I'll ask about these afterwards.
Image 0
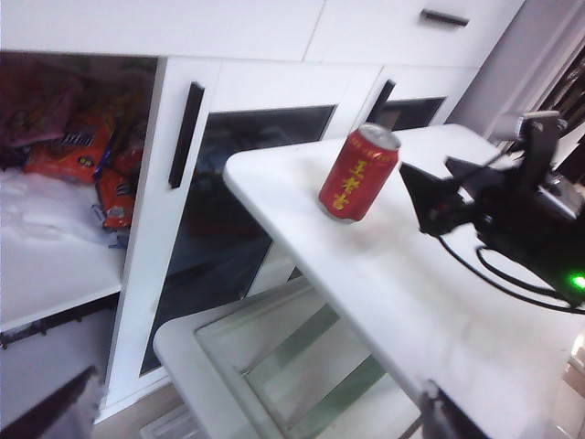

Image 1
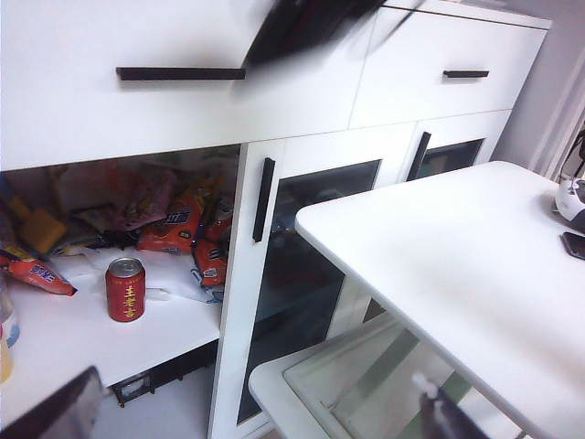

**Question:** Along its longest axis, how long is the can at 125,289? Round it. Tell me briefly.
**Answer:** The physical length of the can at 125,289 comes to roughly 12 centimeters.

